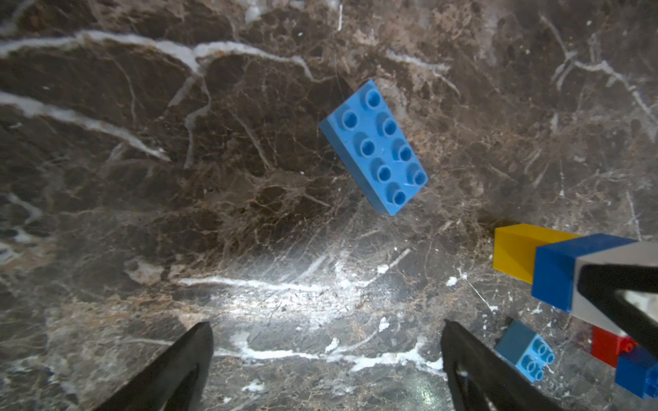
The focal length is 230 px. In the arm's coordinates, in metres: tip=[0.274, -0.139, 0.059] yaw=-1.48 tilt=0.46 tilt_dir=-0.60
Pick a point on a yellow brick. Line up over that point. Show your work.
Yellow brick: pixel (517, 240)
Where the gripper would land: (301, 282)
Gap right in the image ≈ 0.156 m
Gap up in the image ≈ 0.018 m
Image right, in the arm's axes = (cos(yaw), sin(yaw)) = (cos(-1.48), sin(-1.48)) = (0.091, -0.996)
Image up, in the arm's axes = (-sin(yaw), cos(yaw)) = (0.996, 0.091)
Move = gap right × image right + gap up × image up = 0.156 × (0.091, -0.996) + 0.018 × (0.996, 0.091) = (0.032, -0.154) m
Target = tip + move = (0.274, -0.139) + (0.032, -0.154) = (0.306, -0.293) m
Distance to move = √(0.032² + (-0.154)²) = 0.157 m
Lined up before moving (within 0.02 m)? 0.157 ≥ 0.02, so no
